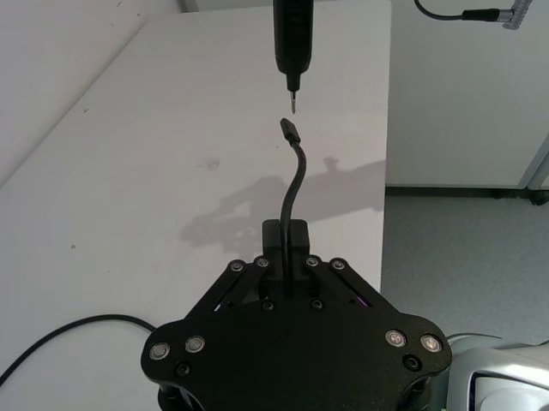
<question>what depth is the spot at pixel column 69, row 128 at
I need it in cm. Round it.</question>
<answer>Approx. 54 cm.</answer>
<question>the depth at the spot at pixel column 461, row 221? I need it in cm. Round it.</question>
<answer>Approx. 117 cm.</answer>
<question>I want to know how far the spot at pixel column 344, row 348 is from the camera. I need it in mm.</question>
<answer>Approx. 102 mm.</answer>
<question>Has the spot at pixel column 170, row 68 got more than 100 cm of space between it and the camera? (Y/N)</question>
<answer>N.</answer>
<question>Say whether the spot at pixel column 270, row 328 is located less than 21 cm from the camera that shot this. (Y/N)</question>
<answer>Y.</answer>
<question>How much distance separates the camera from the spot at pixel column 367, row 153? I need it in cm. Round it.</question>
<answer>Approx. 42 cm.</answer>
